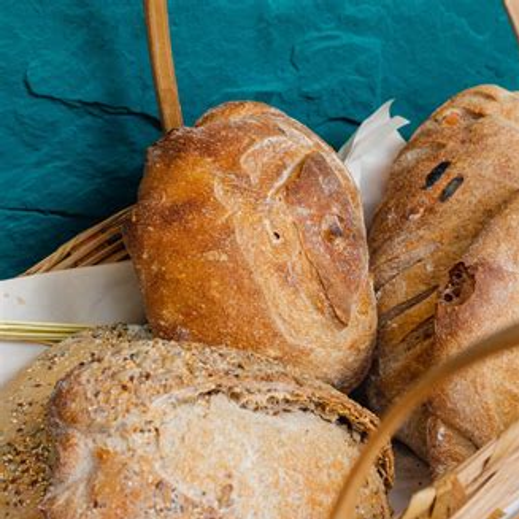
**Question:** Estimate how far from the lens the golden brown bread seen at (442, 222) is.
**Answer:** ~91.8 centimetres

